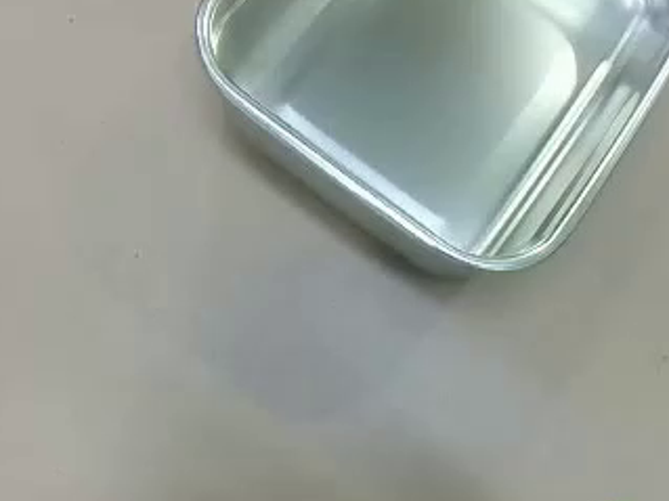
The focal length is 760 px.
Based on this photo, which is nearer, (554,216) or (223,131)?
(554,216)

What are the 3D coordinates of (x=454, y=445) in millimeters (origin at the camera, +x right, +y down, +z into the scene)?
(41, 66, 250)

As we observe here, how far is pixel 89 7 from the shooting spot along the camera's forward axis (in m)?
0.270

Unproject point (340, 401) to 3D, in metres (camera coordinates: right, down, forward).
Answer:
(0.002, 0.050, 0.249)

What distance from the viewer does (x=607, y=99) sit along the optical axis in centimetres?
27.2

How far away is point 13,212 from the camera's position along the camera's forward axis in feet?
0.819

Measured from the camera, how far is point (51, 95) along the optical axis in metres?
0.261

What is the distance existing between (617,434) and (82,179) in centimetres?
21.3

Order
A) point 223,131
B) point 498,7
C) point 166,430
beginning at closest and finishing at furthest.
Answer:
point 166,430 < point 223,131 < point 498,7

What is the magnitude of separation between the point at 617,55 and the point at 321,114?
0.122 m

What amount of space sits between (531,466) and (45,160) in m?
0.203

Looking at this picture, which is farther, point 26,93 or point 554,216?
point 26,93

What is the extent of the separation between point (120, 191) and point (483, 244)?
128 millimetres

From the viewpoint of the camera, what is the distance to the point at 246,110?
212 mm

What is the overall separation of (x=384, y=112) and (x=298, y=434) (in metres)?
0.118

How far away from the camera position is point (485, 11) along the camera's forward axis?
0.285 metres

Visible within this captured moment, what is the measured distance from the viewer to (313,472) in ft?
0.795

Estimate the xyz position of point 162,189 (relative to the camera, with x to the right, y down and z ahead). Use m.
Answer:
(-0.060, -0.022, 0.258)

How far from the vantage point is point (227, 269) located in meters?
0.254

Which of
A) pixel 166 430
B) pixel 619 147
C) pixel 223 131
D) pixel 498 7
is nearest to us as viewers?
pixel 619 147

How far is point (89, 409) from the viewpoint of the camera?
238 millimetres

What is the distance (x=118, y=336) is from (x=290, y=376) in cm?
5.9

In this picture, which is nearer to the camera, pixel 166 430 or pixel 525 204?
pixel 166 430
